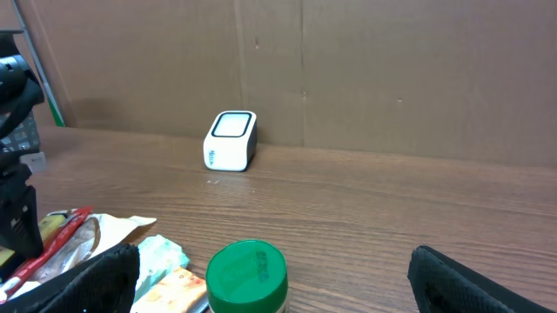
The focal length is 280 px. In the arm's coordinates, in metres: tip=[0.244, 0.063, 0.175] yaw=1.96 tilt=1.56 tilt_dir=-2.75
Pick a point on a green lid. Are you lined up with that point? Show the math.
Green lid: pixel (246, 277)
Where the gripper would land if lowered straight down: below the picture
Error right in the picture ≈ -0.029 m
Error up in the picture ≈ 0.088 m
Picture right, in the arm's axes = (cos(yaw), sin(yaw)) = (cos(1.96), sin(1.96)) = (-0.379, 0.925)
Picture up, in the arm's axes = (-sin(yaw), cos(yaw)) = (-0.925, -0.379)
Move = error right * picture right + error up * picture up = -0.029 * (-0.379, 0.925) + 0.088 * (-0.925, -0.379) = (-0.070, -0.060) m
Target = tip + move = (0.244, 0.063) + (-0.070, -0.060) = (0.174, 0.003) m
Distance to move = sqrt((-0.070)^2 + (-0.060)^2) = 0.092 m
Lined up (within 0.02 m)? 0.092 >= 0.02, so no
